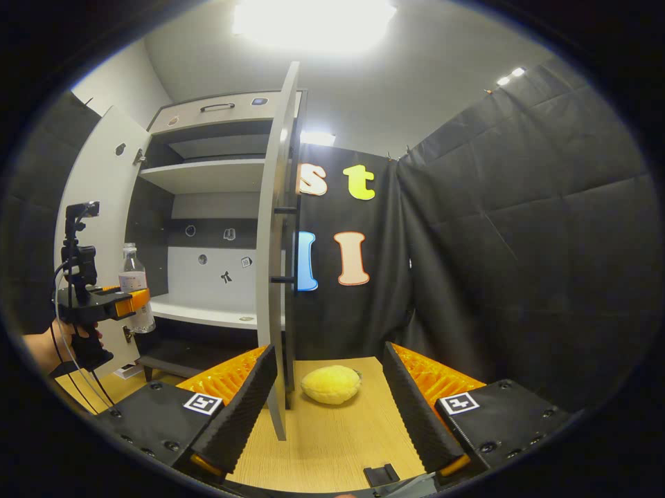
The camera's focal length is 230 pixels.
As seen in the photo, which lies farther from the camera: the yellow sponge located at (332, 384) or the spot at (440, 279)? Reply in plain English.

The spot at (440, 279) is the more distant one.

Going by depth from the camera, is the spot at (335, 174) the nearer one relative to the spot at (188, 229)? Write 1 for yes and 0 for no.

0

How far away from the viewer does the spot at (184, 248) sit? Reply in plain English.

Roughly 0.744 meters.

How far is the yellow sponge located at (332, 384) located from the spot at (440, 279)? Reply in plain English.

About 0.688 meters.

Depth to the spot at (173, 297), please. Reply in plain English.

Close to 0.660 meters.

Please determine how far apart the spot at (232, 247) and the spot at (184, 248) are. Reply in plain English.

approx 0.214 meters

